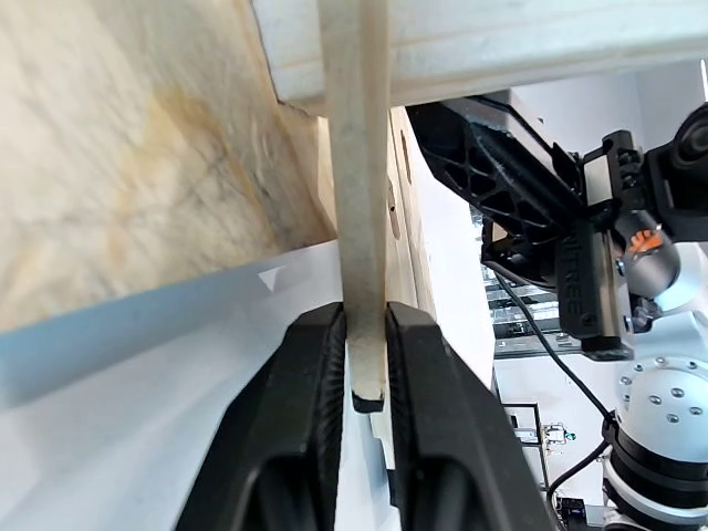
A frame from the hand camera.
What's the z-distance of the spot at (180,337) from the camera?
8 centimeters
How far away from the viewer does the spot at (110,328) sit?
6 centimeters
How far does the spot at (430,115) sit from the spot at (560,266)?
7 centimeters
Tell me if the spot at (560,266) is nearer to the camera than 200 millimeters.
Yes
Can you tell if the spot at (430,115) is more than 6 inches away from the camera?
No
